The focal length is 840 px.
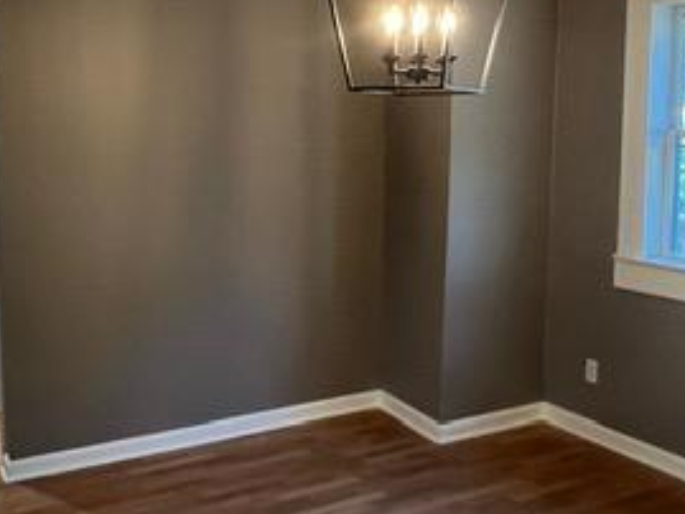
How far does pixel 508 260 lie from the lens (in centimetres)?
430

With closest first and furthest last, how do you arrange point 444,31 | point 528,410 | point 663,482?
point 444,31, point 663,482, point 528,410

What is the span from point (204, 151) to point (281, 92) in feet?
1.59

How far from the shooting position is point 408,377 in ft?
14.7

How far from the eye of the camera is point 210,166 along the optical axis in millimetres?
4102

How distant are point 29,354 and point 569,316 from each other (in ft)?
8.48

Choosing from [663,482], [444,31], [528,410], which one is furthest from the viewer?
[528,410]

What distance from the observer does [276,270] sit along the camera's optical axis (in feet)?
14.3

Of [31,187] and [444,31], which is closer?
[444,31]

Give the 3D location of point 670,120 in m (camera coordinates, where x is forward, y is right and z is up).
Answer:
(3.80, 1.54, 0.64)

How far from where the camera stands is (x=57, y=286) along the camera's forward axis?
3853 millimetres

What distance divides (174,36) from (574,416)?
274cm

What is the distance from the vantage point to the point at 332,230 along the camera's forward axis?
176 inches

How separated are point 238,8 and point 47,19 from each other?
86 cm

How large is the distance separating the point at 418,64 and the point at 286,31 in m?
1.94

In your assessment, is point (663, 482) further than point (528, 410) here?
No

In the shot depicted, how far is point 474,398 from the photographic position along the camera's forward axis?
4.31m

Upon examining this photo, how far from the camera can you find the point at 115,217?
393 centimetres

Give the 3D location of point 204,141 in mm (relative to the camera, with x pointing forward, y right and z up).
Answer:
(4074, -644, 558)

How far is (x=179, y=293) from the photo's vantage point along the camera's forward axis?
412 centimetres

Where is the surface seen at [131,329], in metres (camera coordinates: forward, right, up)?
(4.03, -0.96, -0.33)

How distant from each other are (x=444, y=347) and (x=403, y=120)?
3.88 ft

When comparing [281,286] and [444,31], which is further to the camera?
[281,286]
